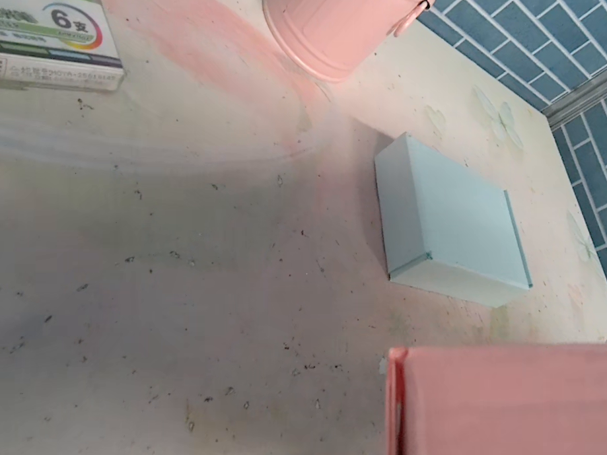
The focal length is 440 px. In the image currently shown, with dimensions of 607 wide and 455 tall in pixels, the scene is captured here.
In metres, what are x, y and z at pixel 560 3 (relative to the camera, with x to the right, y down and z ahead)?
(0.380, -0.310, 0.588)

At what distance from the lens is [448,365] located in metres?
0.071

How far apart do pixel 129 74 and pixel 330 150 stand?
143 millimetres

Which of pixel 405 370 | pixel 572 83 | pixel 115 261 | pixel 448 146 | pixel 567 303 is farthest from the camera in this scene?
pixel 572 83

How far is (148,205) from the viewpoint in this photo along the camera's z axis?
254mm

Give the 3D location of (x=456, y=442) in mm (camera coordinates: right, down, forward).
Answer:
(23, 30, 63)

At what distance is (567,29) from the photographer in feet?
2.076

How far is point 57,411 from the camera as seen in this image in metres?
0.200

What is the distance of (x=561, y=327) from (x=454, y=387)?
19.98 inches

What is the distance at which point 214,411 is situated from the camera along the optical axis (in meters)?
0.230

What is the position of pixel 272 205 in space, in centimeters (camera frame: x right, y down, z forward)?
(-1.7, -1.3, 30.0)

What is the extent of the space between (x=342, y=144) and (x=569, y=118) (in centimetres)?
66.6

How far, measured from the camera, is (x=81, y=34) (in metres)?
0.250

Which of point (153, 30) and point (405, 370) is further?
point (153, 30)

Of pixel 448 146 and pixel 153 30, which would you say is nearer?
pixel 153 30

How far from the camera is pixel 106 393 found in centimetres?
21.1

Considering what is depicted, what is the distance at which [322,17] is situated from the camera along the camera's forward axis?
0.340 m

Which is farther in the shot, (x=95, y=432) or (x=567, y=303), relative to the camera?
(x=567, y=303)

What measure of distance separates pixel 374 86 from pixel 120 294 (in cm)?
29.8

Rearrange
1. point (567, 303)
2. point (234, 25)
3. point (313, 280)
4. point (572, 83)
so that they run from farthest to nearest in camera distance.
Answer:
point (572, 83) → point (567, 303) → point (234, 25) → point (313, 280)

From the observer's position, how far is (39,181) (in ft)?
0.757

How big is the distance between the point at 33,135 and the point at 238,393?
0.489ft

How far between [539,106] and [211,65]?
2.387 feet
